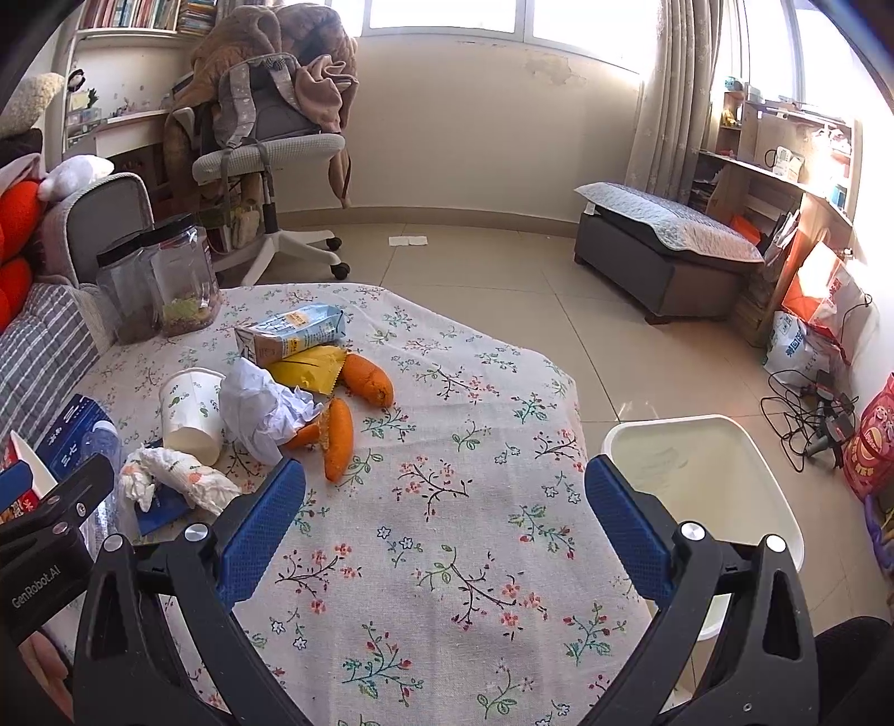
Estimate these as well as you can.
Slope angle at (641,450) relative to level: 85 deg
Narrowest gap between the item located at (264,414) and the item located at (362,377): 1.5 inches
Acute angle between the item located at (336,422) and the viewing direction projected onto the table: 13 deg
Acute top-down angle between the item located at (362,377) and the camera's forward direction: 46 deg
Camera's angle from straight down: 51 deg
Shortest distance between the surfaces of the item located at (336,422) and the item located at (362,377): 0.9 inches
